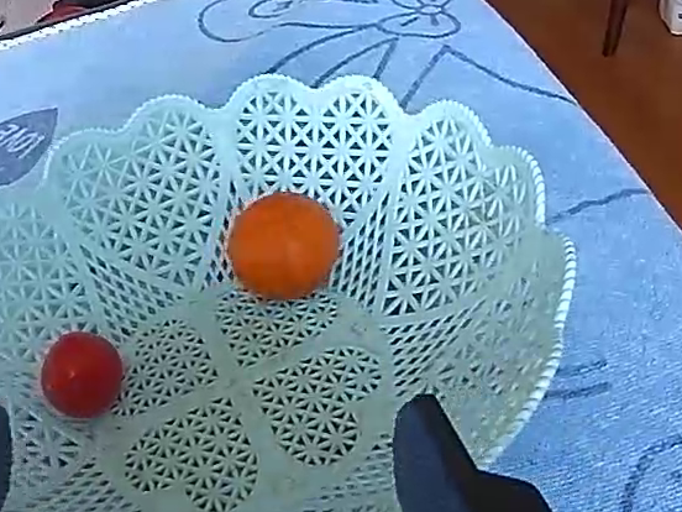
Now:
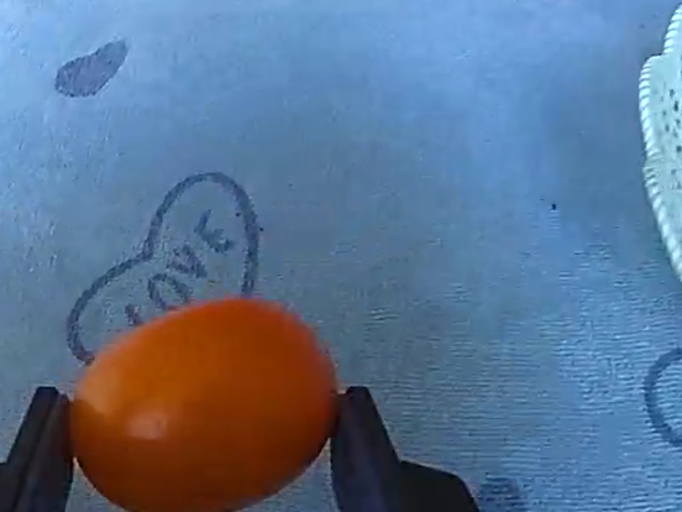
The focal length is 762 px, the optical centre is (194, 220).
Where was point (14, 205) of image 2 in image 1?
out of view
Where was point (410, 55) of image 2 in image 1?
out of view
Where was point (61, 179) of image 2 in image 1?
out of view
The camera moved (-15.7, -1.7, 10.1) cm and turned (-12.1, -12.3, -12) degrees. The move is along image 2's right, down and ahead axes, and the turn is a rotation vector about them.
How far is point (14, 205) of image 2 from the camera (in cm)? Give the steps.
In image 1: out of view, so can't triangulate
Estimated depth ≈ 28.6 cm
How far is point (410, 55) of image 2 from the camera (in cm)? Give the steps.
In image 1: out of view, so can't triangulate
Estimated depth ≈ 29.0 cm
